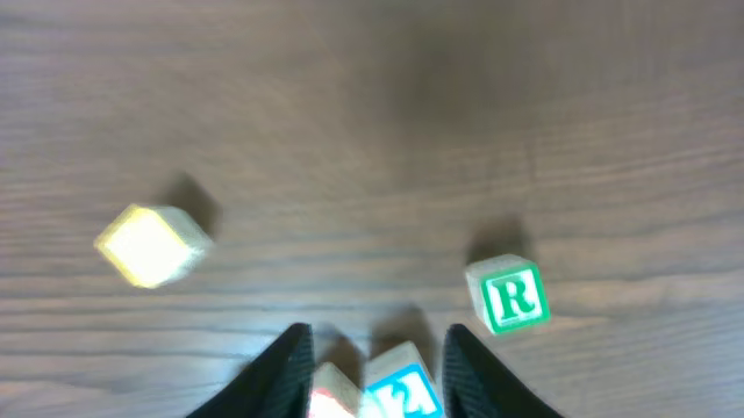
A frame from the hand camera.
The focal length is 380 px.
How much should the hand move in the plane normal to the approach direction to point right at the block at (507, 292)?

Right by 6.5 cm and down by 4.4 cm.

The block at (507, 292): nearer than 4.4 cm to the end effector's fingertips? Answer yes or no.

No.

